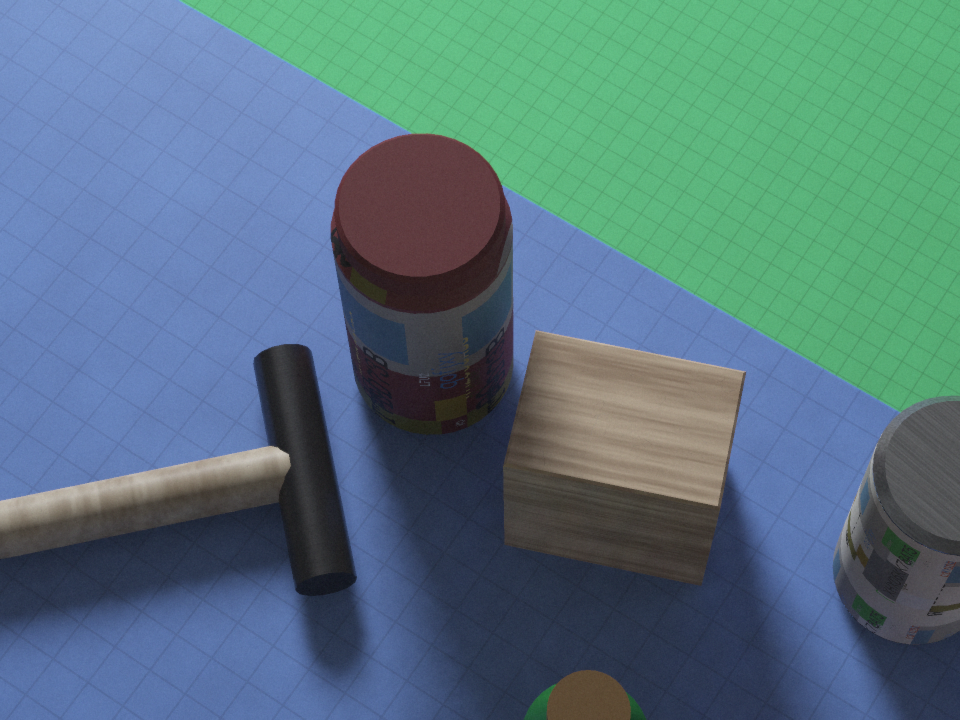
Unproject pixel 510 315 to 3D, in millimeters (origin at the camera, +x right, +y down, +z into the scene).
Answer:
(13, -19, 889)

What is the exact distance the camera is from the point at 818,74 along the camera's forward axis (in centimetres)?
197.4

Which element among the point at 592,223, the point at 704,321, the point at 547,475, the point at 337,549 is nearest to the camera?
the point at 547,475

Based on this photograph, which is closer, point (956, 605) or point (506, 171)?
point (956, 605)

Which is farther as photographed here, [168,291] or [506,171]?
[506,171]

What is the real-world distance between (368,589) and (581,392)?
14.1 centimetres

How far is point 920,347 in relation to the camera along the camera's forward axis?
1854mm

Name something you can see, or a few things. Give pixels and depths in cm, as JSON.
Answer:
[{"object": "jar", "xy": [426, 281], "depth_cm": 80.9}]

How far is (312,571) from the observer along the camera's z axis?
891 millimetres

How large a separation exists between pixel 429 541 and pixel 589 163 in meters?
1.05

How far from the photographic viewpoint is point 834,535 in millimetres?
921

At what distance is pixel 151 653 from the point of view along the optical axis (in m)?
0.90

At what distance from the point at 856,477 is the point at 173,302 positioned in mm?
322

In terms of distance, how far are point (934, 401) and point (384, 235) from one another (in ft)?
0.73

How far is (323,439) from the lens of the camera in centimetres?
92.2

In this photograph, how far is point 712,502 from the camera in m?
0.83

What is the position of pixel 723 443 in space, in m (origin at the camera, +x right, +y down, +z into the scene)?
(0.097, 0.033, 0.838)

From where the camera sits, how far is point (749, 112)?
195.8 centimetres
